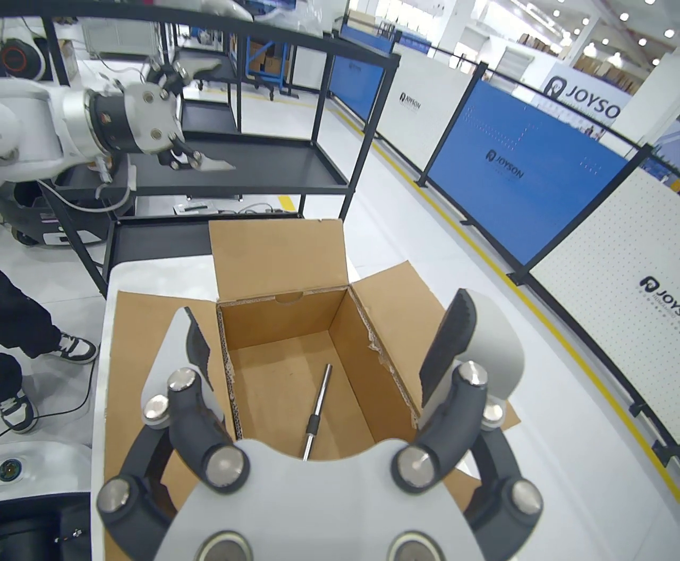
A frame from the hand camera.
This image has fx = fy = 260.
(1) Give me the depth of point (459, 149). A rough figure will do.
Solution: 226 centimeters
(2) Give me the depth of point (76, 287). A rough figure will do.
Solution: 111 centimeters
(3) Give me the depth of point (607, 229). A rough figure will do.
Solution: 157 centimeters
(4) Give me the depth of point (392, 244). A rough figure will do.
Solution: 189 centimeters
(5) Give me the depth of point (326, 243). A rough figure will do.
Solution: 46 centimeters
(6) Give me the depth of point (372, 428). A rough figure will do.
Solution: 45 centimeters
